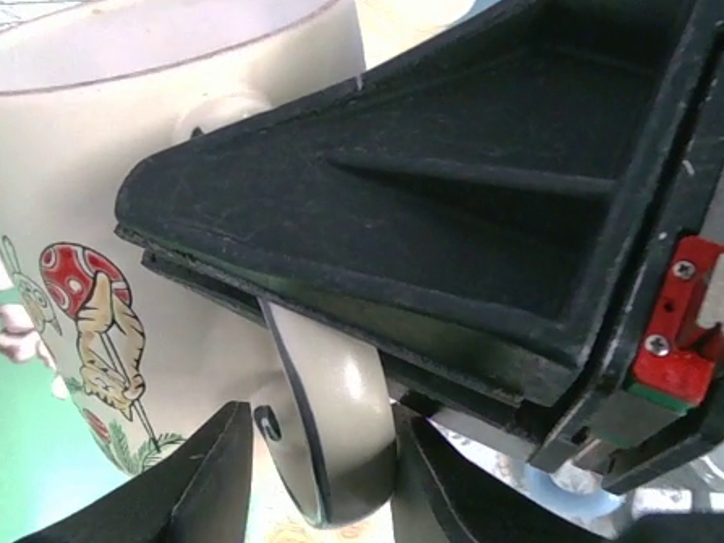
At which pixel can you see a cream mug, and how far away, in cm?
(123, 161), 12.3 cm

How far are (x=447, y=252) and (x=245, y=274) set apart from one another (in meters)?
0.030

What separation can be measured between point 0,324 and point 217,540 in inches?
9.12

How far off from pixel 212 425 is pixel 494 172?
6.5 centimetres

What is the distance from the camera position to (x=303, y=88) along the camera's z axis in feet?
0.413

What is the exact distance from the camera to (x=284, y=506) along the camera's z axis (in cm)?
34.3

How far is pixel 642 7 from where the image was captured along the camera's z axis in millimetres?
108

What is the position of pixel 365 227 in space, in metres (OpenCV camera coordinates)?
(0.000, -0.006, 0.105)

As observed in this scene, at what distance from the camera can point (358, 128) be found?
0.113 m

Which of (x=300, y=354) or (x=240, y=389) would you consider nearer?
(x=300, y=354)

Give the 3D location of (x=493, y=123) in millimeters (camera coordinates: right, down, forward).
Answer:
(20, -23, 111)

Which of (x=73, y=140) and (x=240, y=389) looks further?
(x=240, y=389)

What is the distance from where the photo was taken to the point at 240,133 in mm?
115

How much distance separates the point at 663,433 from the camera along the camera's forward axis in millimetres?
93

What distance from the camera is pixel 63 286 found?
135 millimetres

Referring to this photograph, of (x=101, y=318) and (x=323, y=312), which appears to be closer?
(x=323, y=312)

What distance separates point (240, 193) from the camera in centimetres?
11.0
